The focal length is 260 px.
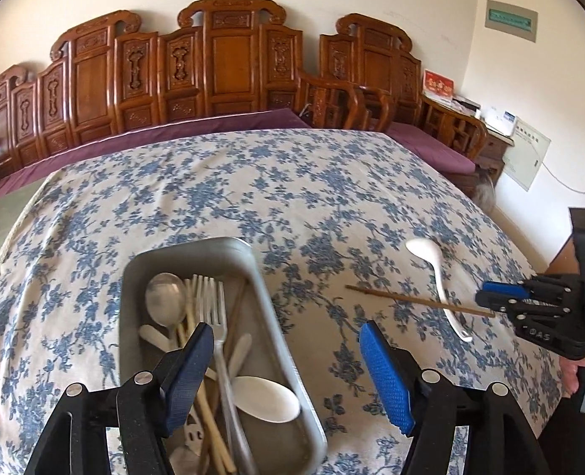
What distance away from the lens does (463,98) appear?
1351 millimetres

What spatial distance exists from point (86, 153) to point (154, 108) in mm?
376

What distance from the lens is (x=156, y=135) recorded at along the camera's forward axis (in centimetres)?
89.2

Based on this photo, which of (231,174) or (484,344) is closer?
(484,344)

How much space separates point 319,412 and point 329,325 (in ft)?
0.284

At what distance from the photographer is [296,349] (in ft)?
0.704

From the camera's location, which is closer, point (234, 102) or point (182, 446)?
point (182, 446)

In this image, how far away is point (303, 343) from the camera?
0.220 m

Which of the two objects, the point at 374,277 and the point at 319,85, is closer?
the point at 374,277

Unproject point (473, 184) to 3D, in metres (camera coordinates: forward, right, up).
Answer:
(1.087, 0.935, 0.295)

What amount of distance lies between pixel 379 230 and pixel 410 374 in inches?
11.81

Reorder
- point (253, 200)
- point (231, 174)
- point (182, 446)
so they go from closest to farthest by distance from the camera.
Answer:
point (182, 446), point (253, 200), point (231, 174)

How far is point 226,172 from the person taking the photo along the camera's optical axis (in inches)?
17.45

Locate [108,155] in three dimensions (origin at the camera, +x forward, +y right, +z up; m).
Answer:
(0.498, -0.448, 0.213)

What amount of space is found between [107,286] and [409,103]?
1.713m

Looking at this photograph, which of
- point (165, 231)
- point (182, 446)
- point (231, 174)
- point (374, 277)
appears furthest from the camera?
point (231, 174)

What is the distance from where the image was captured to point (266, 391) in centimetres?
16.9

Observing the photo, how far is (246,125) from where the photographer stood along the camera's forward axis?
96.9 centimetres

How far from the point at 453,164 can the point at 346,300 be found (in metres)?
1.053

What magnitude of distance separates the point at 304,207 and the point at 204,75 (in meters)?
1.036

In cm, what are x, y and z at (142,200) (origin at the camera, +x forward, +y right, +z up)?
(36.2, -23.9, 6.4)

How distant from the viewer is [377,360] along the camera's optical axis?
0.093 m

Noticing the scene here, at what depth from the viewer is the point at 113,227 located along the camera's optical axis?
30.9 centimetres
